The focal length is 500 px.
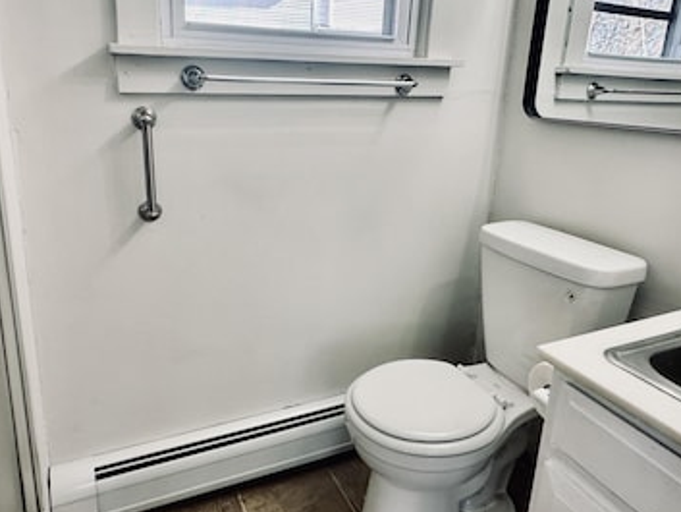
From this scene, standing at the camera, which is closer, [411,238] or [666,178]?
[666,178]

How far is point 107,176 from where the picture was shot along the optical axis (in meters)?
1.15

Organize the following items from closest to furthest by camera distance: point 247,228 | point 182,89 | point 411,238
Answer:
1. point 182,89
2. point 247,228
3. point 411,238

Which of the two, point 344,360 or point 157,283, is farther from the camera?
point 344,360

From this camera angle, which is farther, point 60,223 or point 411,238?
point 411,238

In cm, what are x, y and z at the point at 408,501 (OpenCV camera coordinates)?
(16, 60, 133)

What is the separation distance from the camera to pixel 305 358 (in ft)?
5.20

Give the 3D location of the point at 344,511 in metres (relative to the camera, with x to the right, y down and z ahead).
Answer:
(0.00, 0.73, 1.55)

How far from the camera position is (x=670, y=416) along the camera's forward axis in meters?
0.78

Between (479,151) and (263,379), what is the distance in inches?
38.9

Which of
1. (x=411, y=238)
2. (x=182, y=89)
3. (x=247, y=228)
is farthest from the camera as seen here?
(x=411, y=238)

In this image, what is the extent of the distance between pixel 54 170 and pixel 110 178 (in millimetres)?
121

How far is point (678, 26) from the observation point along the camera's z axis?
1217mm

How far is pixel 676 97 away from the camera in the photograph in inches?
48.1

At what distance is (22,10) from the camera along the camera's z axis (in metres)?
0.96

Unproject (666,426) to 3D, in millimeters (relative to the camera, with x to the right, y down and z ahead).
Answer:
(448, 230, 761)

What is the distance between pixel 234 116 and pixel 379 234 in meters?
0.58

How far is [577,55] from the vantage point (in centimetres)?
139

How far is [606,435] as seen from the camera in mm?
875

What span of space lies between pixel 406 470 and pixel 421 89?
39.3 inches

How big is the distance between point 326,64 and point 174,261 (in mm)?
655

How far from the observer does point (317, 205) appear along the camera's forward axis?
1429mm

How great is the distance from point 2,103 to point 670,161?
4.94 feet
